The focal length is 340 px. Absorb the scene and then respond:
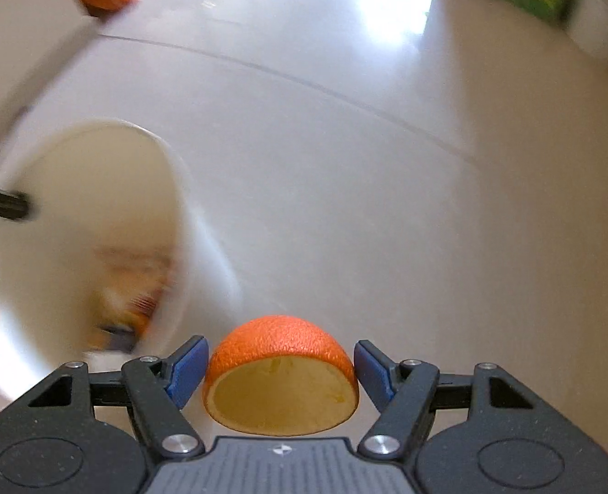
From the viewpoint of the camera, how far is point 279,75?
576 mm

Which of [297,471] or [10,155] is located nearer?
[297,471]

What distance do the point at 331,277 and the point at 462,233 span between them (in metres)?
0.207

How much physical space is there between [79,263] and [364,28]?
2.289 ft

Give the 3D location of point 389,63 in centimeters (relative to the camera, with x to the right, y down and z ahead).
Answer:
(16.9, -35.8, 58.7)

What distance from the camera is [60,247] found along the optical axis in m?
0.283

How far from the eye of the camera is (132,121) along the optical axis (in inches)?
21.80

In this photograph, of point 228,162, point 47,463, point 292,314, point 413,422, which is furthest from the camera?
point 228,162

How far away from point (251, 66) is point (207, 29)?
197 millimetres

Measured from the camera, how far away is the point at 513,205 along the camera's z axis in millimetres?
482

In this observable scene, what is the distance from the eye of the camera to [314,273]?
0.451 meters

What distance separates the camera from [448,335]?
41.9 centimetres

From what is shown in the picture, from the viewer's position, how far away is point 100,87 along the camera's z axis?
23.53 inches

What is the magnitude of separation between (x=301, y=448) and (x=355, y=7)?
867 mm

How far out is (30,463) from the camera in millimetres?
37

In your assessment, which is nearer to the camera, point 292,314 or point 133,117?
point 292,314

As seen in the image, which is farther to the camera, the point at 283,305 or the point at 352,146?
the point at 352,146

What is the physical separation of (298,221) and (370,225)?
10.0 centimetres

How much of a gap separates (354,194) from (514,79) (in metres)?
0.503

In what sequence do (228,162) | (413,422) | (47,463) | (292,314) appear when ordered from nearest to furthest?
(47,463) → (413,422) → (292,314) → (228,162)

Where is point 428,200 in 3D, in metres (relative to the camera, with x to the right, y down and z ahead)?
(0.185, -0.070, 0.485)

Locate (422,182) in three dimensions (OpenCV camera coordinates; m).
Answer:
(0.180, -0.100, 0.495)

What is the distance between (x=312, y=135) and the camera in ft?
1.724
